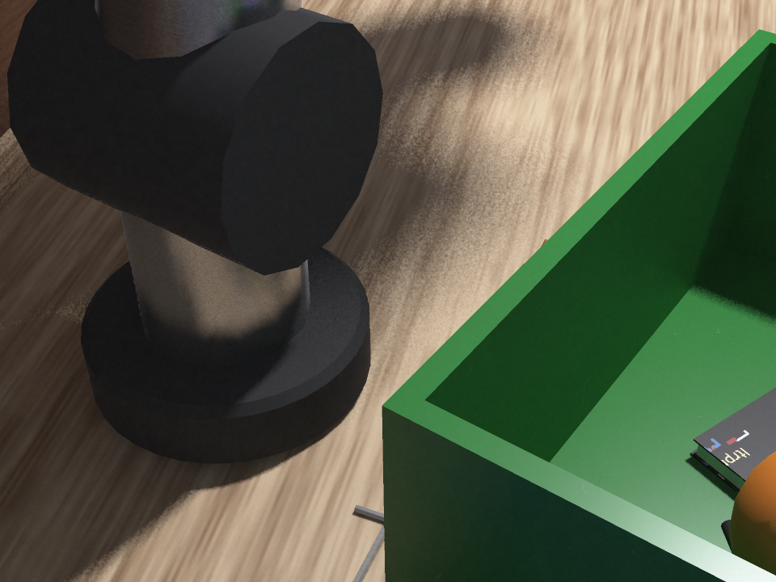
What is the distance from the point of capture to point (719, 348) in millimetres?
548

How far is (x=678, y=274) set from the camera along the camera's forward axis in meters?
0.553

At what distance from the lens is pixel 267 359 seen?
0.499 meters

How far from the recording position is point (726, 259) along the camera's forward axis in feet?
1.965

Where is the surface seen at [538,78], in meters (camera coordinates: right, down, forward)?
(0.097, -0.137, 0.749)

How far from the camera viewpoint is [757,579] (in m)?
0.308

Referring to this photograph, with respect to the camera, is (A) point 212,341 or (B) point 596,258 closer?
(B) point 596,258

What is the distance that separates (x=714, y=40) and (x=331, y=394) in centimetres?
43.4

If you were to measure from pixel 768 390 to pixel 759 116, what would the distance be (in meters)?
0.132

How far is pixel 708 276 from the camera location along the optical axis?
0.589 m

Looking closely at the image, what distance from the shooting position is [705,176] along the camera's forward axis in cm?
52.8

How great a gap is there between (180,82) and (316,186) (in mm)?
71

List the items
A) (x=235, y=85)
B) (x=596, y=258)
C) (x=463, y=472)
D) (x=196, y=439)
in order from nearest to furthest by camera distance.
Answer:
1. (x=463, y=472)
2. (x=235, y=85)
3. (x=596, y=258)
4. (x=196, y=439)

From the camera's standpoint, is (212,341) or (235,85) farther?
(212,341)

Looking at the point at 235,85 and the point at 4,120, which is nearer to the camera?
the point at 235,85

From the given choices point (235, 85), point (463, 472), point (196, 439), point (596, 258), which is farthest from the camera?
point (196, 439)

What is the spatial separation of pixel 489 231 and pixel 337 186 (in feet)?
0.588

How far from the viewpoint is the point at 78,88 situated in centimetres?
42.3

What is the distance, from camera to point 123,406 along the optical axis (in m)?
0.490

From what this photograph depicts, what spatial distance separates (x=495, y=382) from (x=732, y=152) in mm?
216

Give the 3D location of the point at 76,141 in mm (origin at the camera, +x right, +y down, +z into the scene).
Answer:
(-116, -56, 431)

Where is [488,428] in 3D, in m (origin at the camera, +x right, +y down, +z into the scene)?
(0.036, 0.049, 0.417)

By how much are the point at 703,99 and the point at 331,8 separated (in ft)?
1.292
